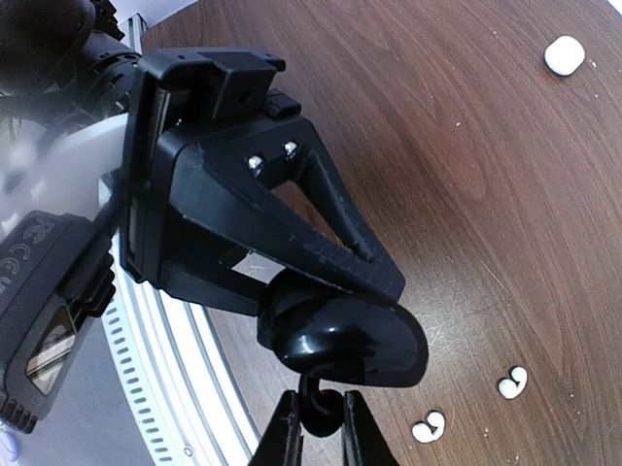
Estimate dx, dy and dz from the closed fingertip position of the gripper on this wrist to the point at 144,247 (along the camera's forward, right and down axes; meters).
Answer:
(0.020, -0.066, -0.048)

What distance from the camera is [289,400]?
84 mm

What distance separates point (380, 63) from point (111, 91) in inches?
11.05

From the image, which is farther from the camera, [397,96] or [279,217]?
[397,96]

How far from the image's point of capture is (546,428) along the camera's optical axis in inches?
8.30

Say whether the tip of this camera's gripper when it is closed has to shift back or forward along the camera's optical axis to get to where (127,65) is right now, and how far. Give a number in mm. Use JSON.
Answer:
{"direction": "forward", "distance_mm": 22}

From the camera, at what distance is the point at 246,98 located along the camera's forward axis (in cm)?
10.2

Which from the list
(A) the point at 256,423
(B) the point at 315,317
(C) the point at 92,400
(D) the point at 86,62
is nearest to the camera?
(B) the point at 315,317

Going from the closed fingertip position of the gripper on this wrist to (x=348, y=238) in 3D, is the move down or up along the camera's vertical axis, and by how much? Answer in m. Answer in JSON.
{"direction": "up", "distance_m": 0.052}

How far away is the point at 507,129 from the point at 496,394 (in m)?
0.246

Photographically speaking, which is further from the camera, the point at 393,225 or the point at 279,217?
the point at 393,225

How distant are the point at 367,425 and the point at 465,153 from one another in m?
0.269

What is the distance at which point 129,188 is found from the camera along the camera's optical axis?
0.102 meters

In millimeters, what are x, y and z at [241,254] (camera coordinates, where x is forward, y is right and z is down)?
(123, -28, 9)

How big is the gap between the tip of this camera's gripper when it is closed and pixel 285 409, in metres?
0.018

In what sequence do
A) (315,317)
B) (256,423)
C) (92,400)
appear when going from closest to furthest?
(315,317)
(256,423)
(92,400)

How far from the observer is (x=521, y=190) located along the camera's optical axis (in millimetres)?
262

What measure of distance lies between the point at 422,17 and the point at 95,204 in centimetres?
38.7

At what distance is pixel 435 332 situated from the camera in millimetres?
250

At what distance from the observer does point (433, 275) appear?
26.0 centimetres

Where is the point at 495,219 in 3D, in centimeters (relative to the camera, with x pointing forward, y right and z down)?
(26.1, 15.7, -1.0)

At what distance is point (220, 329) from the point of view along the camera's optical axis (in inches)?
11.01

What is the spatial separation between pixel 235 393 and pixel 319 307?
237 millimetres

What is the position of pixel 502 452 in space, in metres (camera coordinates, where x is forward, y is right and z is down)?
(0.214, 0.166, 0.198)

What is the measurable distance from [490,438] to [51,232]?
0.322 m

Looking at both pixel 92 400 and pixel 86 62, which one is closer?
pixel 86 62

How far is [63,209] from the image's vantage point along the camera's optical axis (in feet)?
0.252
